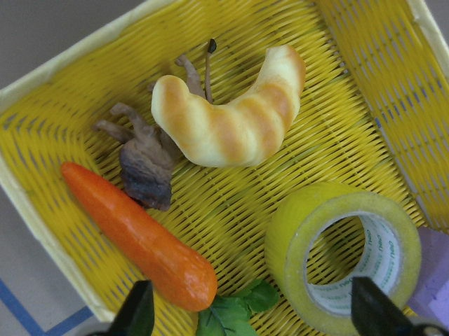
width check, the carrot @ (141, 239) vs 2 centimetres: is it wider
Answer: yes
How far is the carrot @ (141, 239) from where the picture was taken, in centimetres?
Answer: 23.2 centimetres
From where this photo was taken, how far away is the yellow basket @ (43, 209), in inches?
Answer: 7.8 inches
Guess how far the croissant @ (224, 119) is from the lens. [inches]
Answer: 8.6 inches
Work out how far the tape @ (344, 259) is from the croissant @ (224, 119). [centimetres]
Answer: 18.6 centimetres
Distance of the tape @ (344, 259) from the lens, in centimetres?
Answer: 30.7 centimetres
